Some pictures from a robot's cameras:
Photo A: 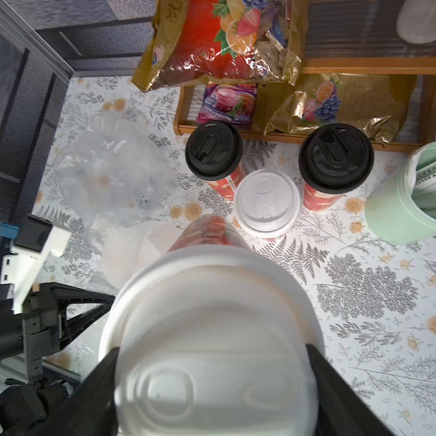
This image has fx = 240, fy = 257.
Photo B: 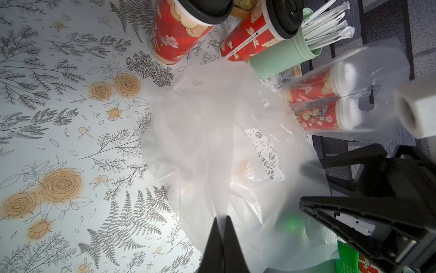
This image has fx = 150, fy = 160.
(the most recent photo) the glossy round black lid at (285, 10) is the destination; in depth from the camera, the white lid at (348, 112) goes closer
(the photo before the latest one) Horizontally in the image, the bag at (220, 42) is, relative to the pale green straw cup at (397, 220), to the left.
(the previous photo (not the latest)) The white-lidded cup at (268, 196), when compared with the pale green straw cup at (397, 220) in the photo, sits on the left.
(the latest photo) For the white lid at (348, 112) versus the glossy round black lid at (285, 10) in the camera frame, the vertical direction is down.
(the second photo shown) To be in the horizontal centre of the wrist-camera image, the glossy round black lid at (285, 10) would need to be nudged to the left.
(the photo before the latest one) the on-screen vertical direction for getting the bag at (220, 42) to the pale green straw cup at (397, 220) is down
